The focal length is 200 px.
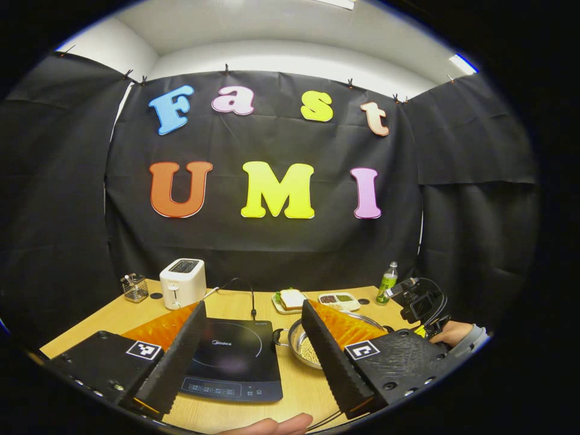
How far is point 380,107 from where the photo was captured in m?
1.000

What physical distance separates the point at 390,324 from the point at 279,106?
119.6 centimetres

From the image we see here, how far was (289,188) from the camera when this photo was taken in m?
0.899

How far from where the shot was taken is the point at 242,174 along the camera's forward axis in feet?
2.745

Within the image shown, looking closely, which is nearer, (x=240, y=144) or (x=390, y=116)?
(x=240, y=144)

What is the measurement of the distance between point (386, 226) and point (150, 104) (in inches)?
58.43

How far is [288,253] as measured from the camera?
87.8 centimetres

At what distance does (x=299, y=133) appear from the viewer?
35.93 inches

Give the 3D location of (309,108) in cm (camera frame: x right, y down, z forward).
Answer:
(13.3, -68.7, 92.0)

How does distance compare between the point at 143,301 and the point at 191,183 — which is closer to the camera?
the point at 143,301

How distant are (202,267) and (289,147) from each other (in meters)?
0.738

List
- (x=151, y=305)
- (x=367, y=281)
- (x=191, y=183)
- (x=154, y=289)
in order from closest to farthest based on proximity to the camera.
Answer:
1. (x=151, y=305)
2. (x=154, y=289)
3. (x=191, y=183)
4. (x=367, y=281)

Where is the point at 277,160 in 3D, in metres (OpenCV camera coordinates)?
(-0.052, -0.310, 0.886)

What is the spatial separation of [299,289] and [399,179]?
34.45 inches

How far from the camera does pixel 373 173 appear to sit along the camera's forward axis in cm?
95.0

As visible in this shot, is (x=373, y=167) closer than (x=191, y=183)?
No

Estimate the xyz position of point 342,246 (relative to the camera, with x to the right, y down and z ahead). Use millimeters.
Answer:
(267, 162, 929)

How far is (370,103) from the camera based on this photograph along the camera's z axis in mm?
994

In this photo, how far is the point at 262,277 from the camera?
0.851m

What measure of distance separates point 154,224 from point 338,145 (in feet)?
3.344

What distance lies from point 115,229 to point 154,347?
0.967m

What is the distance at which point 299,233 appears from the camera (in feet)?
2.938

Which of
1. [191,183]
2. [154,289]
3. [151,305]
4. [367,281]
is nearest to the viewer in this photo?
[151,305]
